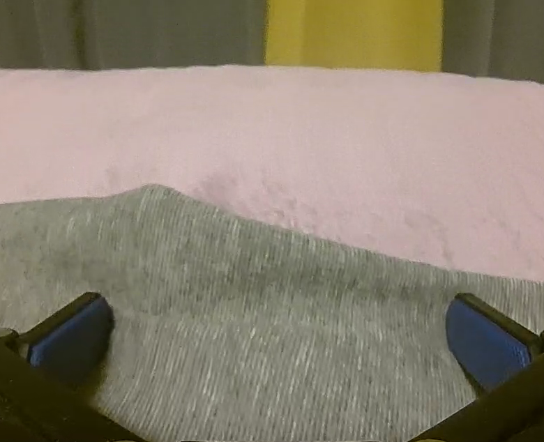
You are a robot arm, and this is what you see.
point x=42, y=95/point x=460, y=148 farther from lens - point x=42, y=95
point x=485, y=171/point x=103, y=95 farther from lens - point x=103, y=95
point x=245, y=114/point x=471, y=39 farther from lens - point x=471, y=39
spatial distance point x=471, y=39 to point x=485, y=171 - 76.1 cm
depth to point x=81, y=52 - 95.9 cm
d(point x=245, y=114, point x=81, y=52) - 79.7 cm
